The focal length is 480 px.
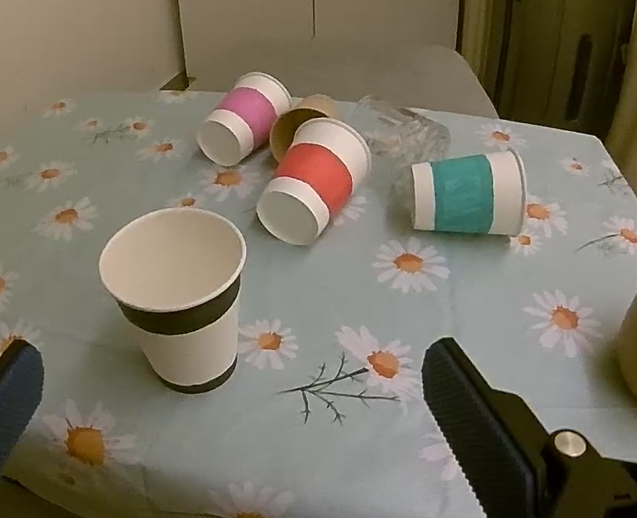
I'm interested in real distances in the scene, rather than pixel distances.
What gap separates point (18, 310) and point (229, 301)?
198 mm

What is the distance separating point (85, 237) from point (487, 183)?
0.335 meters

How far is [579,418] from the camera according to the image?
0.257 meters

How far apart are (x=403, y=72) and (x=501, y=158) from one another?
1.693 ft

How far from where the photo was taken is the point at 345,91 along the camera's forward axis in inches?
28.34

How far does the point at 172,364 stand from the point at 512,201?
0.889 feet

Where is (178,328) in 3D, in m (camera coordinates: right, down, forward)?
(-0.065, 0.034, 0.216)

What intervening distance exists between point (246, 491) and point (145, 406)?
0.264ft

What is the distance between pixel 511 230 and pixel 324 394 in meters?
0.203

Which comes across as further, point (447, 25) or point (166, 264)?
point (447, 25)

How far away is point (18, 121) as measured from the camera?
34.81 inches

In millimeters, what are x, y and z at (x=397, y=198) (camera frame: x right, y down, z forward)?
(74, -55, 434)

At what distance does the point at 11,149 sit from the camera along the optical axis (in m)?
0.492

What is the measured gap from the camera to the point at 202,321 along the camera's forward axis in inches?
8.61

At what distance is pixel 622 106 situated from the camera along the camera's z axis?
3.080 ft

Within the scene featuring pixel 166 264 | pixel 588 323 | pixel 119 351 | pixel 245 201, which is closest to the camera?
pixel 166 264

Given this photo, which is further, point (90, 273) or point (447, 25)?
point (447, 25)

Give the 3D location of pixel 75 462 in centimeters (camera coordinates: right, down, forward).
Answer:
(-13.8, 12.6, 23.7)

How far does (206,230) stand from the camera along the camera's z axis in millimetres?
244

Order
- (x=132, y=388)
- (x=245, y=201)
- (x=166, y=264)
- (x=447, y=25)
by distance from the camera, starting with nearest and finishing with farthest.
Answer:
(x=166, y=264) < (x=132, y=388) < (x=245, y=201) < (x=447, y=25)

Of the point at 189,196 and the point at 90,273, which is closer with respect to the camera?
the point at 90,273

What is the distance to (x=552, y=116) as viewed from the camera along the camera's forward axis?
3.539 feet

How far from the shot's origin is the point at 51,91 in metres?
0.981
